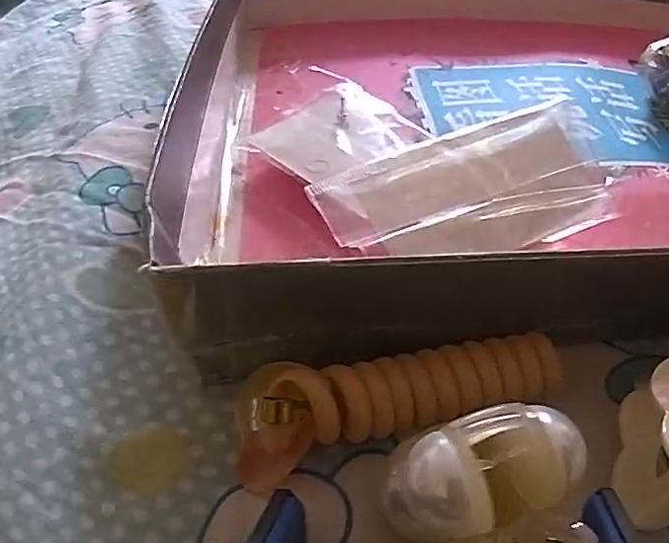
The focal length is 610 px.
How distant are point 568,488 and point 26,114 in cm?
29.8

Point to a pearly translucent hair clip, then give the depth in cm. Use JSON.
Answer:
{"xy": [481, 482], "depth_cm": 9.4}

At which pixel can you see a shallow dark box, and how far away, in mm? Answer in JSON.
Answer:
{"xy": [499, 306], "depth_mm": 135}

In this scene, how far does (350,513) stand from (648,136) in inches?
7.45

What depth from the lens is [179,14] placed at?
1.074 ft

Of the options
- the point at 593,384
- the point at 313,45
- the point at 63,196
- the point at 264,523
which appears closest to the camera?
the point at 264,523

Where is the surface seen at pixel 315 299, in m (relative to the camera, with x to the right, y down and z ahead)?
(-0.004, 0.006, 0.131)

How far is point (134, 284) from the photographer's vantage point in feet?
0.593

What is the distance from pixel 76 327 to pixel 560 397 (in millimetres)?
138

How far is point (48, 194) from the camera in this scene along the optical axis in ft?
0.719

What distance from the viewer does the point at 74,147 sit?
241mm

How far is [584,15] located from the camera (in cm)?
30.1

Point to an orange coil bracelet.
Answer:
(441, 374)

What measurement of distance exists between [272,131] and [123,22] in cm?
19.7

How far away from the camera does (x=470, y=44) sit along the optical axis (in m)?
0.280

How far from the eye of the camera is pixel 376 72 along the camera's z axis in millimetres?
261

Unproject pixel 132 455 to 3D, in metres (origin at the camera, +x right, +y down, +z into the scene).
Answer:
(-0.051, 0.044, 0.141)

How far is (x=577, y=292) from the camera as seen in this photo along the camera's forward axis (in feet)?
0.434

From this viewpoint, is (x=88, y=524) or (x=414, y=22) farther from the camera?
(x=414, y=22)

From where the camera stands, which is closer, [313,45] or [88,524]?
[88,524]
